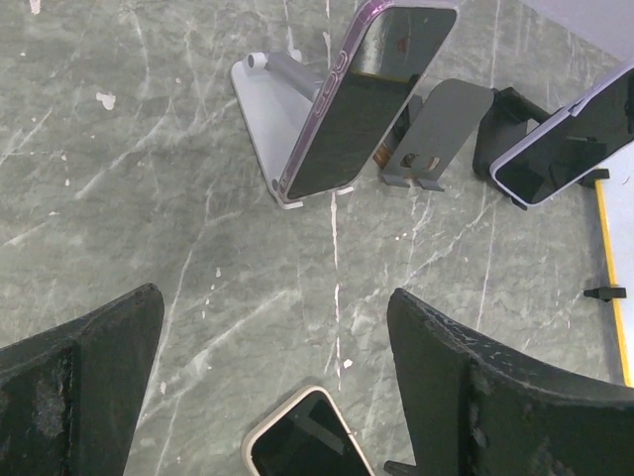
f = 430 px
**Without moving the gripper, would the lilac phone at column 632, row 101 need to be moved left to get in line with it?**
yes

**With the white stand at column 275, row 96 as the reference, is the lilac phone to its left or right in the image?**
right

